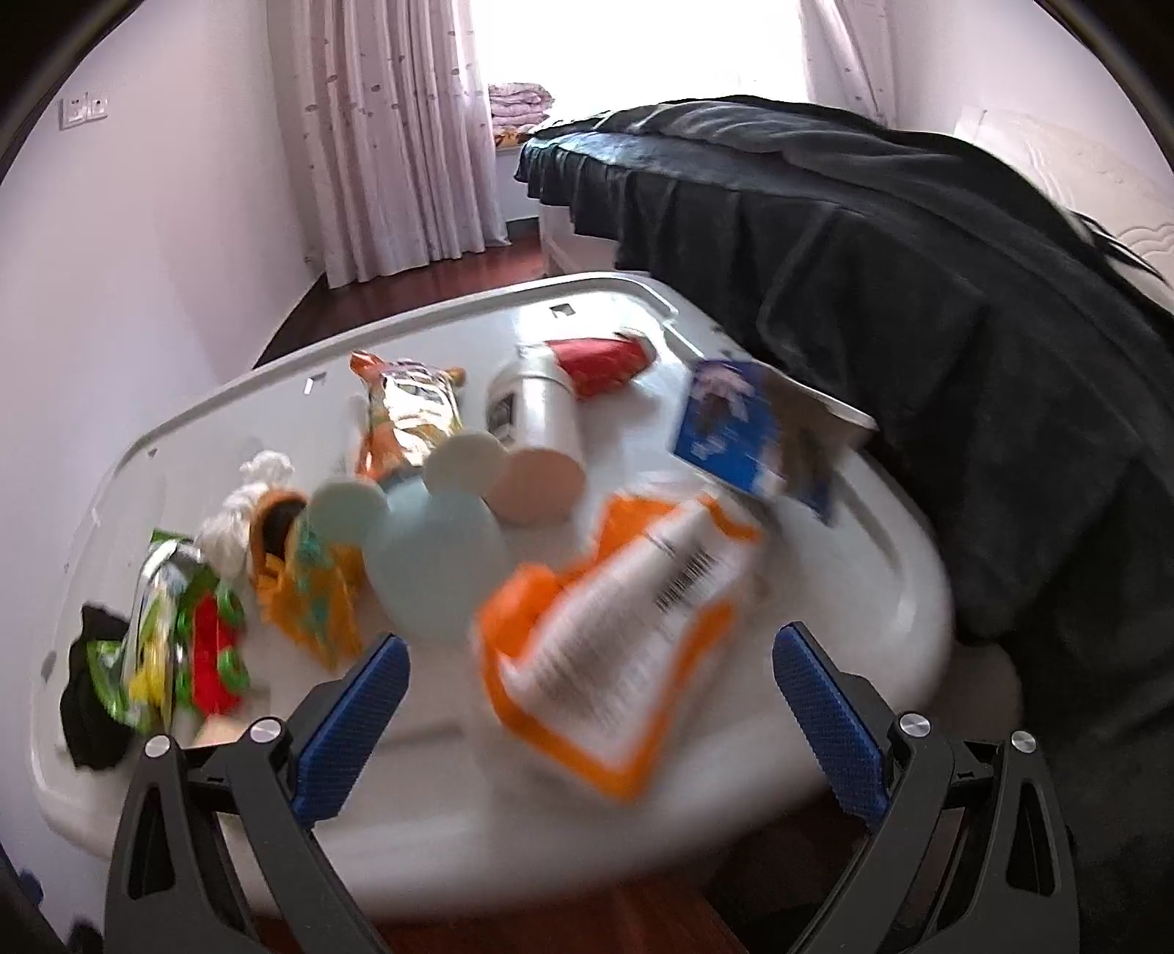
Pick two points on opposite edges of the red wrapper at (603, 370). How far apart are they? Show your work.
Real size ≈ 3.5 cm
Edge pixels: (600, 337), (606, 394)
Size in pixels = sqrt((606 - 600)^2 + (394 - 337)^2) = 57 px
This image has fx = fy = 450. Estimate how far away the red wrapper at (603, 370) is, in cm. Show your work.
Depth = focal length * real size / size in pixels = 450 * 3.5 / 57 = 27.6 cm
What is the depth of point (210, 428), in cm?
30.4
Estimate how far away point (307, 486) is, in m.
0.24
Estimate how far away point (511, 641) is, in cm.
11.6
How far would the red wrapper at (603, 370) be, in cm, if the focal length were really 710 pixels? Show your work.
Depth = focal length * real size / size in pixels = 710 * 3.5 / 57 = 43.6 cm
